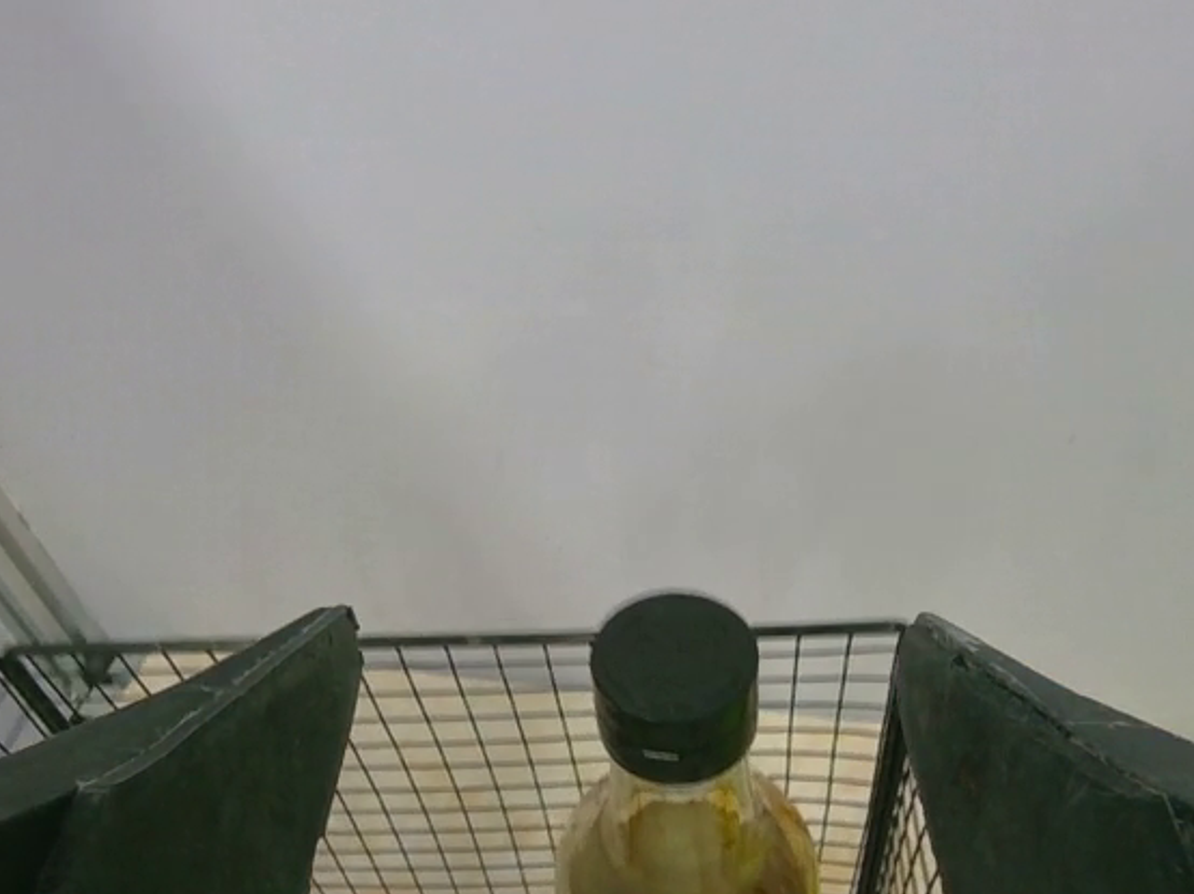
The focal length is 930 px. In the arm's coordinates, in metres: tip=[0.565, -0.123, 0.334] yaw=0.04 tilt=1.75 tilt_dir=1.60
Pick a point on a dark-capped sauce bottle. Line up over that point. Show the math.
Dark-capped sauce bottle: pixel (688, 871)
Spot straight below the gripper: (626, 734)
Error right in the picture ≈ 0.011 m
Error up in the picture ≈ 0.008 m, after correcting for the viewing angle (in raw pixels, the point is below the landing spot)
Picture right, in the arm's axes = (cos(yaw), sin(yaw)) = (cos(0.04), sin(0.04)) = (0.999, 0.040)
Picture up, in the arm's axes = (-sin(yaw), cos(yaw)) = (-0.040, 0.999)
Move = error right * picture right + error up * picture up = 0.011 * (0.999, 0.040) + 0.008 * (-0.040, 0.999) = (0.011, 0.008) m
Target = tip + move = (0.565, -0.123) + (0.011, 0.008) = (0.576, -0.115) m
Distance to move = sqrt(0.011^2 + 0.008^2) = 0.014 m
Already lined up (within 0.02 m)? 0.014 < 0.02, so yes
